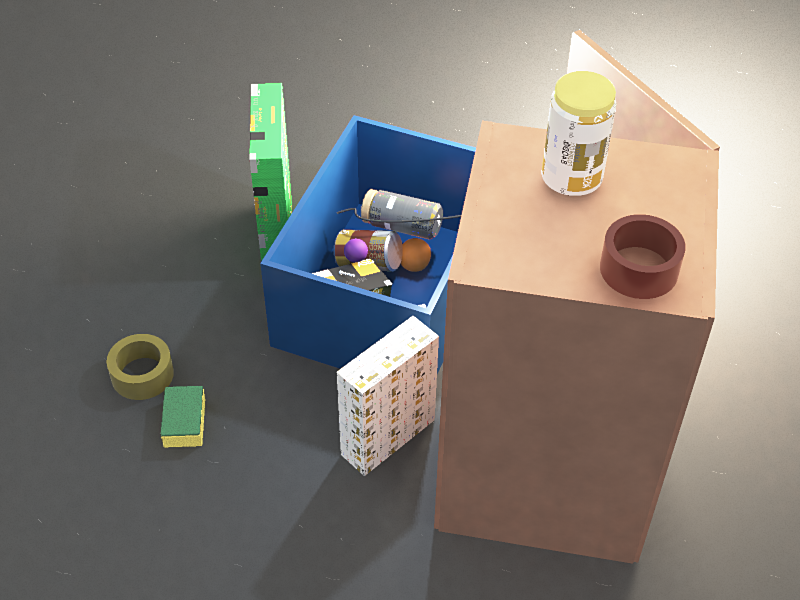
Pixel (579, 315) sits 151 cm from the camera.
The direct distance between pixel (422, 265) and the box seen at (269, 163) works out to 37 cm.
The distance between the camera and the can seen at (377, 247) comes out to 223 cm.
From the lens, the box seen at (269, 163) is about 209 cm away.
From the viewpoint of this photo, pixel (482, 522) is 192 cm away.
In the real scene, pixel (146, 289) and the can seen at (377, 247) are separated by 44 cm, point to point.
The depth of pixel (327, 329) is 210 cm.
